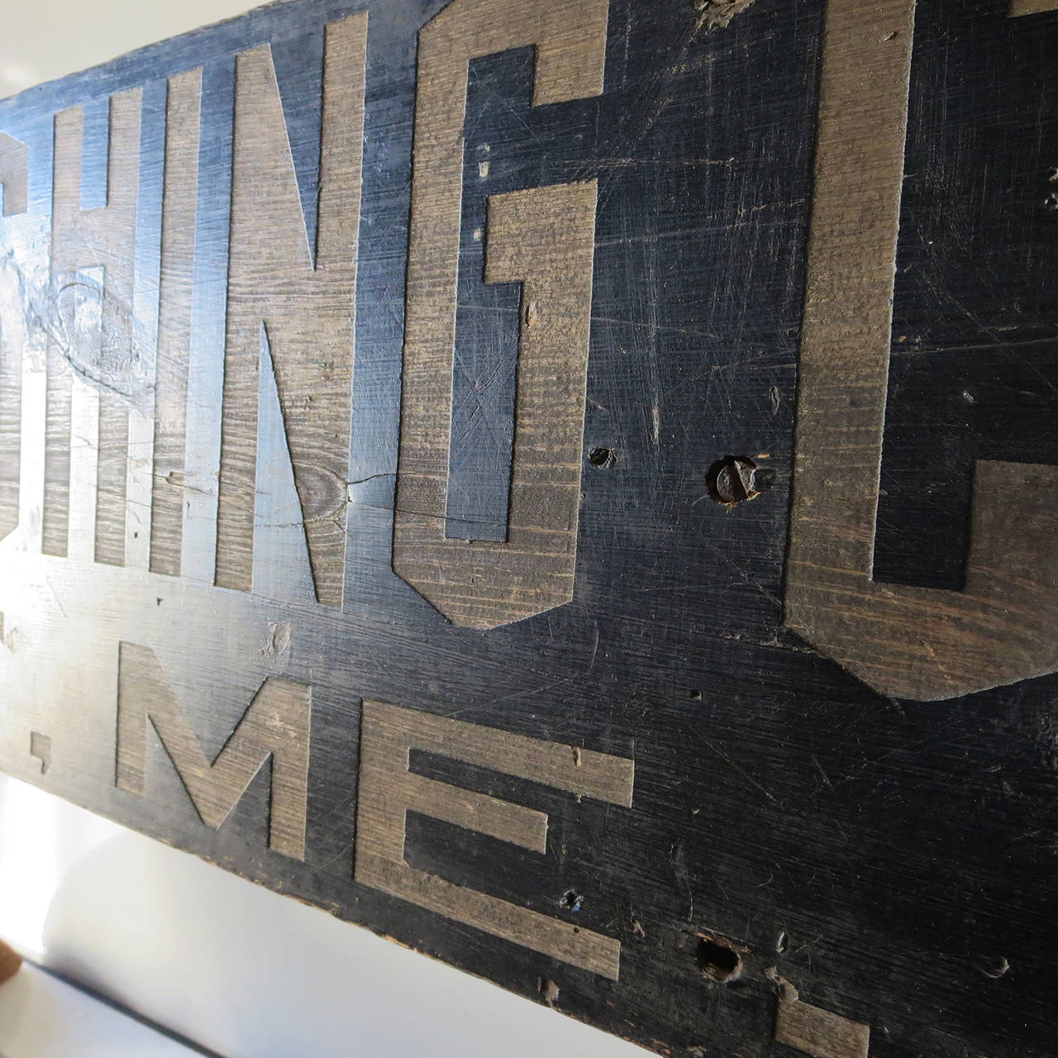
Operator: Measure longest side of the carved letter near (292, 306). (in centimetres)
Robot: About 17.4 centimetres.
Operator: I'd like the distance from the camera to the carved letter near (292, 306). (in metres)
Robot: About 0.311 metres.
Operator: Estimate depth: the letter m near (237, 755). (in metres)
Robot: About 0.328 metres.
